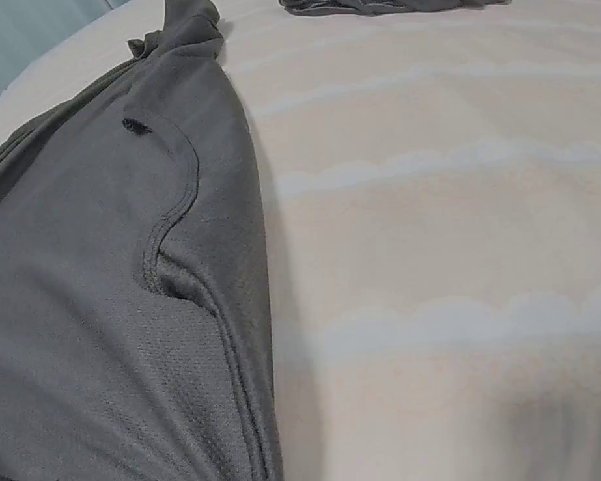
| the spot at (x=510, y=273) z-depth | 4.0 in |
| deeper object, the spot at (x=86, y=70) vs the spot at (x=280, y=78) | the spot at (x=86, y=70) |
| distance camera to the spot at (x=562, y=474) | 2.4 in |
